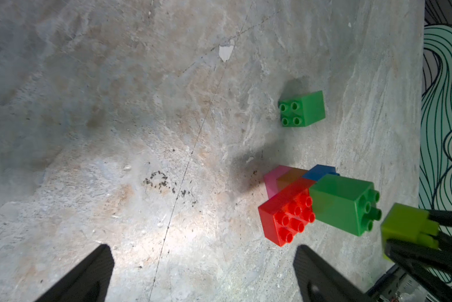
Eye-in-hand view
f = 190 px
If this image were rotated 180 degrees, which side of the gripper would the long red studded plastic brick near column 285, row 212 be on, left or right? left
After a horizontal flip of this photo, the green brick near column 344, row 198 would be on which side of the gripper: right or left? left
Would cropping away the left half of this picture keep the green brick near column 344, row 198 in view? yes
